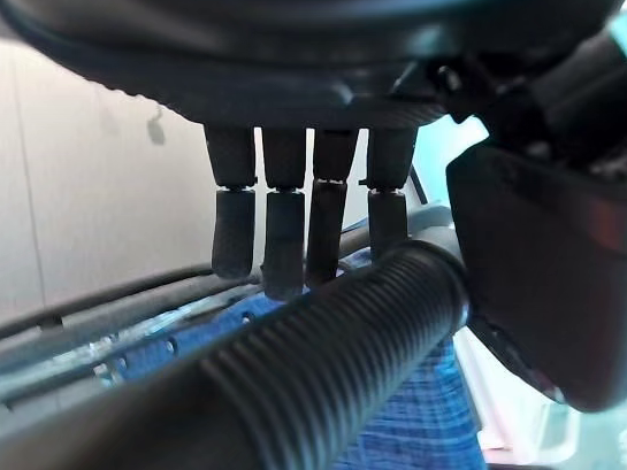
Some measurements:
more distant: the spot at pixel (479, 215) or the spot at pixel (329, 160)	the spot at pixel (329, 160)
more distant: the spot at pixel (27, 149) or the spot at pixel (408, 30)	the spot at pixel (27, 149)
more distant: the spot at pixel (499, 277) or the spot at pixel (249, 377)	the spot at pixel (499, 277)
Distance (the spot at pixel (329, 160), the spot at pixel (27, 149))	77.6cm
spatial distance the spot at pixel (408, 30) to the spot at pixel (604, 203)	3.5cm
